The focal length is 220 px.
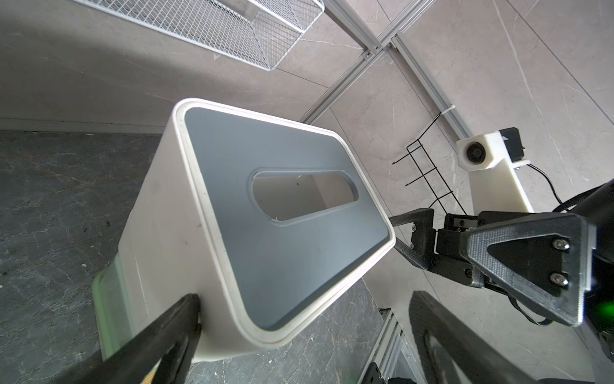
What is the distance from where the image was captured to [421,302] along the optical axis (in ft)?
0.290

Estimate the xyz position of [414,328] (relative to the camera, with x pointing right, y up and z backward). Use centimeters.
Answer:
(4.6, -5.4, -9.4)

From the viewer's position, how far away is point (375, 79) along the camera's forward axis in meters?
0.700

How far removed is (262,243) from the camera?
0.104 m

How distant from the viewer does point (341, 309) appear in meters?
0.636

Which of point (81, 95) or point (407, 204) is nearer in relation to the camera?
point (81, 95)

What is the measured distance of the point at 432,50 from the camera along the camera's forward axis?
0.606m

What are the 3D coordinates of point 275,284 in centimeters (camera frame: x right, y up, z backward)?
(-1.4, -3.8, -9.8)

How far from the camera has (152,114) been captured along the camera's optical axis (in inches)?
18.79

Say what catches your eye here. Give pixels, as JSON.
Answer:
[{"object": "grey slotted lid", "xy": [282, 216]}]

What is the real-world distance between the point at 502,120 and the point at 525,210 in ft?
1.652

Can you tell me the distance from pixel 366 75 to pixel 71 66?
2.331 feet

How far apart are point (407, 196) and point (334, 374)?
0.498 meters

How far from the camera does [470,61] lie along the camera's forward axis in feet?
1.846

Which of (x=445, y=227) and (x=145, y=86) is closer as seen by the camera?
(x=445, y=227)

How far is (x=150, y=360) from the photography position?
0.067 m

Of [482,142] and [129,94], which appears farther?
[129,94]

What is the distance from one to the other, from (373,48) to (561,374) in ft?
3.133
